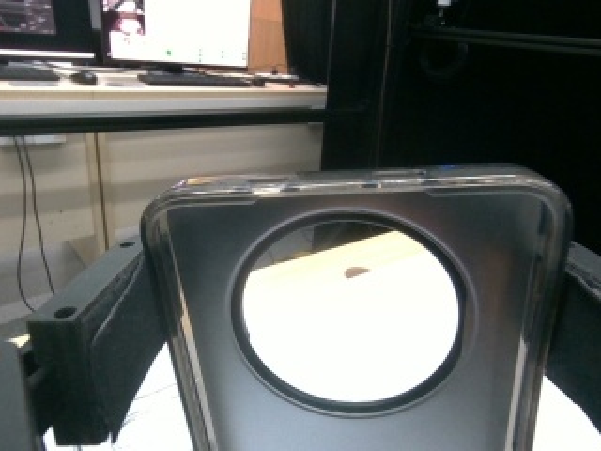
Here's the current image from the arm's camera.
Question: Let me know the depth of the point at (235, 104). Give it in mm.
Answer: It's roughly 1603 mm from the lens.

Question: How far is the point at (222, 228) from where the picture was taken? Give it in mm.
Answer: Estimated at 78 mm.

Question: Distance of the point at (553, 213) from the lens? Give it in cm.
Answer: The depth is 7.0 cm.

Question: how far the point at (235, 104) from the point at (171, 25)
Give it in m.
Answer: Close to 0.443 m.

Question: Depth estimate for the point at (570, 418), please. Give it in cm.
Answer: It's 37.4 cm away.

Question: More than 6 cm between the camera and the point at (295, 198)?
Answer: Yes

